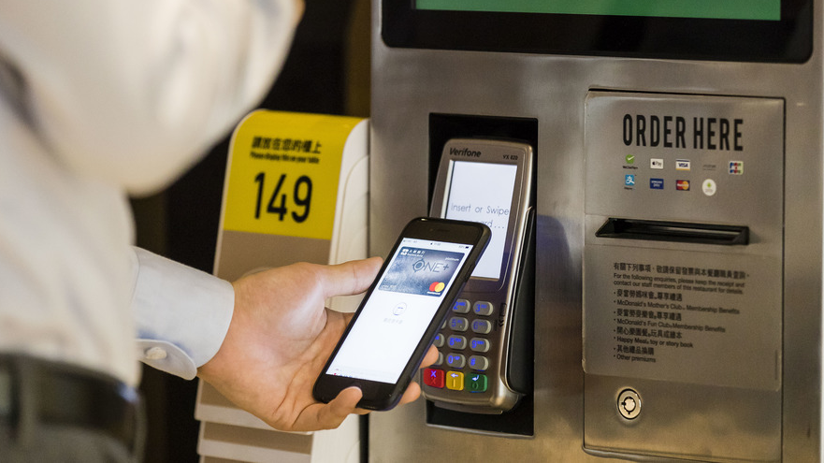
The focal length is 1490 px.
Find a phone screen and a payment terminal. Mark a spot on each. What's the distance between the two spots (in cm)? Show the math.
Phone screen: at (399, 311), depth ≈ 95.2 cm
Payment terminal: at (492, 279), depth ≈ 98.7 cm
Difference across the image ≈ 6.5 cm
Depth difference = 98.7 - 95.2 = 3.5 cm
Distance = √(difference across the image² + depth difference²) = √(6.5² + 3.5²) = 7.4 cm
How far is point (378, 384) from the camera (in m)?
0.916
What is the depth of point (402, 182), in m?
1.041
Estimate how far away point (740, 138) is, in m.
0.937
